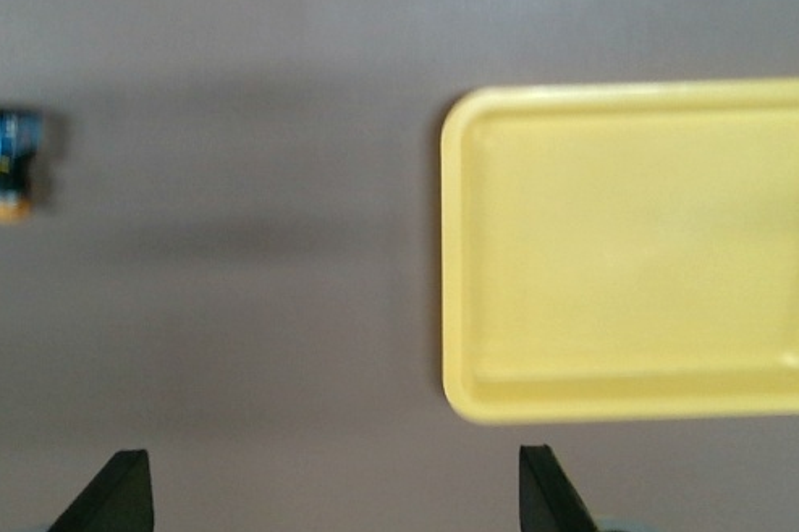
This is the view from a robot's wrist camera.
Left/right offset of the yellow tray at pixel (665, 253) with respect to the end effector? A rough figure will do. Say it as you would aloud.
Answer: right: nine inches
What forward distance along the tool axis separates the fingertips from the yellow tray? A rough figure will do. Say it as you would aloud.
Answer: thirteen inches
